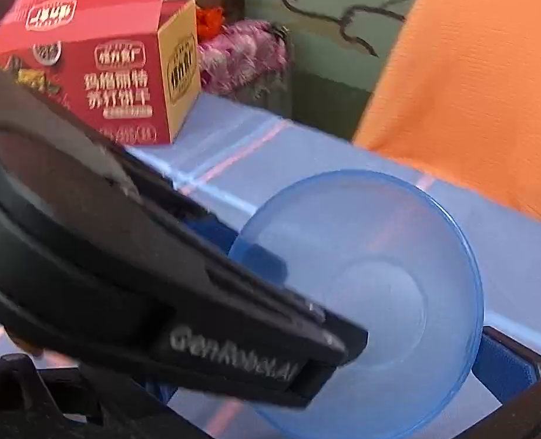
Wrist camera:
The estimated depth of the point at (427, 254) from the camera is 4.8 in.
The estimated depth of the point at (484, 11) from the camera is 24.0 in.
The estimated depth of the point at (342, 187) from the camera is 5.0 in.
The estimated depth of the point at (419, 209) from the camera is 4.9 in.
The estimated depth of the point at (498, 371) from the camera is 4.0 in.
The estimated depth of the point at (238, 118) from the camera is 17.7 in.
